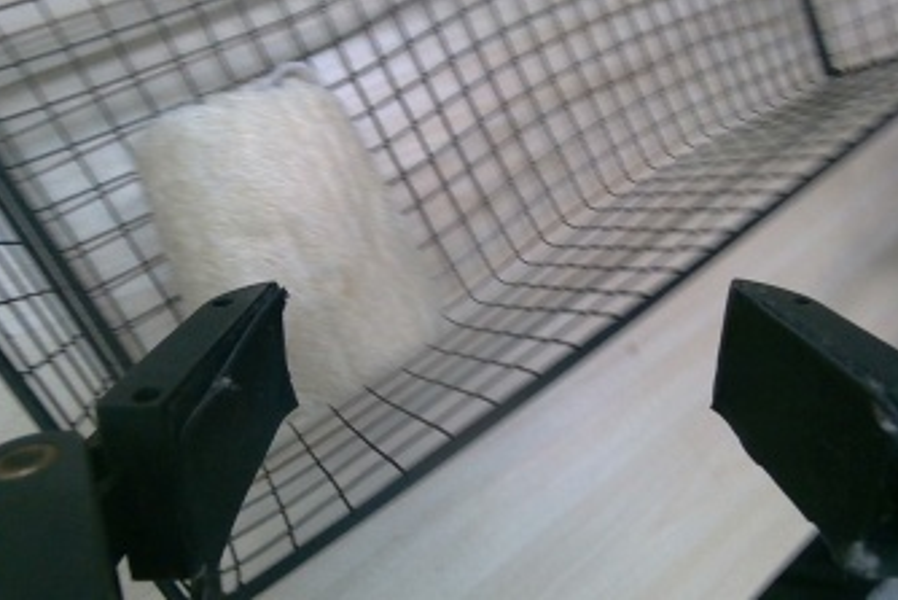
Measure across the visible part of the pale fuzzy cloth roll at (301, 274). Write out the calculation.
Actual size ≈ 7.4 cm
Edges: (205, 103), (363, 385)
Size in pixels = sqrt((363 - 205)^2 + (385 - 103)^2) = 323 px
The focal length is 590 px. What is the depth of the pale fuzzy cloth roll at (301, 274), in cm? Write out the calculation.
Depth = focal length * actual size / size in pixels = 590 * 7.4 / 323 = 13.5 cm
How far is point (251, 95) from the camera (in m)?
0.138
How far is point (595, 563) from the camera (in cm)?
25.2
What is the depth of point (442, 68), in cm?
21.9
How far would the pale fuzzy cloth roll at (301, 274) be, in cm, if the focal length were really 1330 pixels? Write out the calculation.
Depth = focal length * actual size / size in pixels = 1330 * 7.4 / 323 = 30.5 cm
